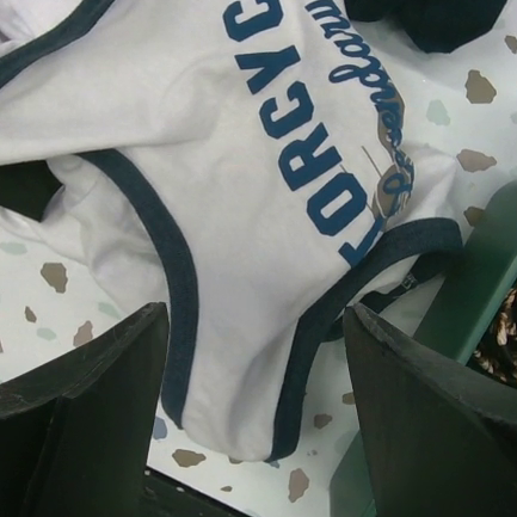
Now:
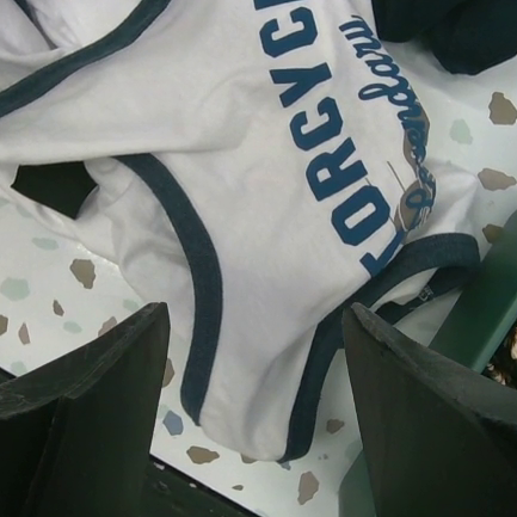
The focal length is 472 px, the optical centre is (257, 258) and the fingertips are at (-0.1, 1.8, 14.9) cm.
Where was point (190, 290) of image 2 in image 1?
[165, 290]
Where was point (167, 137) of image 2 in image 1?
[131, 131]
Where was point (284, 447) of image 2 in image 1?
[271, 446]
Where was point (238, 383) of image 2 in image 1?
[219, 384]
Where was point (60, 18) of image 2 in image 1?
[10, 8]
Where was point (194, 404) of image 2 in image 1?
[175, 407]
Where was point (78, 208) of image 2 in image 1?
[43, 209]
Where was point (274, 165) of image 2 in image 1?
[245, 155]
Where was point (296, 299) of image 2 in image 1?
[275, 294]
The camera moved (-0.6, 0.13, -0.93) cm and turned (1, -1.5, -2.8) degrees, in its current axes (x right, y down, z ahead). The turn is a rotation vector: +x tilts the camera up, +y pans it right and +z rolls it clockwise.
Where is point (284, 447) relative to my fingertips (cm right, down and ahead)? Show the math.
Match in image 1: (271, 446)
Lens distortion: small, but the shift is too small to rely on once the turn is undone
Depth ≈ 24.2 cm
Right of the camera = (x - centre x) × depth / focal length = (284 - 257) × 24.2 / 472 = 1.4 cm
Down from the camera = (y - centre y) × depth / focal length = (447 - 258) × 24.2 / 472 = 9.7 cm
From the fingertips = (right, down, depth) - fingertips = (1.4, 9.7, 24.2) - (-0.1, 1.8, 14.9) = (1.5, 7.9, 9.3) cm
Would closing now pinch that exact spot? no
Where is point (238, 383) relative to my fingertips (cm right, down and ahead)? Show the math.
Match in image 1: (219, 384)
Lens distortion: small
Corrected for the turn = (219, 384) rotated by (-1, 1.5, 2.8) degrees = (225, 391)
Shift in x = 225 - 238 = -13 px
Pixels from centre = 225 - 257 = -32 px
Depth = (focal length × move right - pixels from centre × move ahead) / shift = (472 × (-0.6) - (-32) × (-0.93)) / (-13) = (-283.2 - 29.76) / (-13) = -312.96 / (-13) = 24.1 cm
Right of the camera = (x - centre x) × depth / focal length = (238 - 257) × 24.1 / 472 = -1.0 cm
Down from the camera = (y - centre y) × depth / focal length = (383 - 258) × 24.1 / 472 = 6.4 cm
From the fingertips = (right, down, depth) - fingertips = (-1.0, 6.4, 24.1) - (-0.1, 1.8, 14.9) = (-0.9, 4.6, 9.2) cm
Would closing now pinch that exact spot? no
